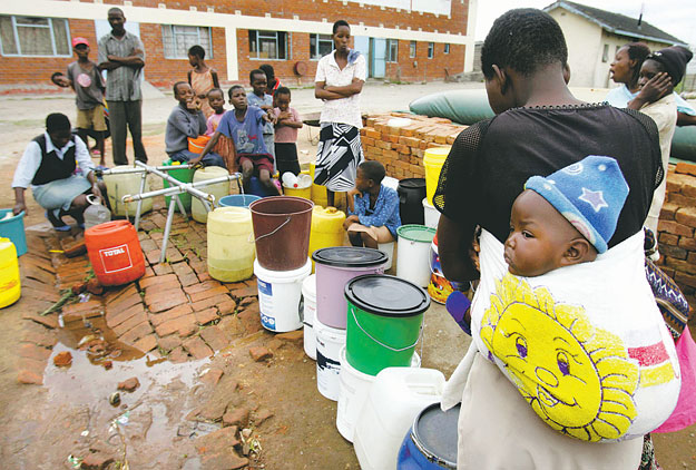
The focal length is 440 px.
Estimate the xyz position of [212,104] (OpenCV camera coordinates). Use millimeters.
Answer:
(-1874, -1805, 6047)

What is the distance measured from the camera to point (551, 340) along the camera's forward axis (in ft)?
3.08

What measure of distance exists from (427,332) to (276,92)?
13.1 ft

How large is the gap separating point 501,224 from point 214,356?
2.56 m

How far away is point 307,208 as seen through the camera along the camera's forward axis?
132 inches

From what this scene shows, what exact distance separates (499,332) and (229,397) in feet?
7.16

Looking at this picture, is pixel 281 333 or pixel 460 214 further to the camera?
pixel 281 333

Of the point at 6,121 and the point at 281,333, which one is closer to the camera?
the point at 281,333

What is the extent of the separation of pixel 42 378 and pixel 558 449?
3.20 meters

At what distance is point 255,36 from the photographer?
21062mm

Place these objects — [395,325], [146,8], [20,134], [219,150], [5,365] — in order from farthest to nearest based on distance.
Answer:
1. [146,8]
2. [20,134]
3. [219,150]
4. [5,365]
5. [395,325]

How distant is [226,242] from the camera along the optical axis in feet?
12.9

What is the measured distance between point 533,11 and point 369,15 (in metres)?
25.1

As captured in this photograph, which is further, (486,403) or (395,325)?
(395,325)

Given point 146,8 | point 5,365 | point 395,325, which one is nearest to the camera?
point 395,325

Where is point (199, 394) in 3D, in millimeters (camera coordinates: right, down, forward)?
(-938, 1012, 2777)

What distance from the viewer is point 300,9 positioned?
70.5 feet

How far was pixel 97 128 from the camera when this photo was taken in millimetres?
7090

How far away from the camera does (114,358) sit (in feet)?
10.4

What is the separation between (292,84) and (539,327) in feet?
75.8

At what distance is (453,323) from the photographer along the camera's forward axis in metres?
3.46

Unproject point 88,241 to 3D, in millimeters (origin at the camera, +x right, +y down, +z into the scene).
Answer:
(-2269, 54, 3834)

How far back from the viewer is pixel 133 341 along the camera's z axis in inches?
131
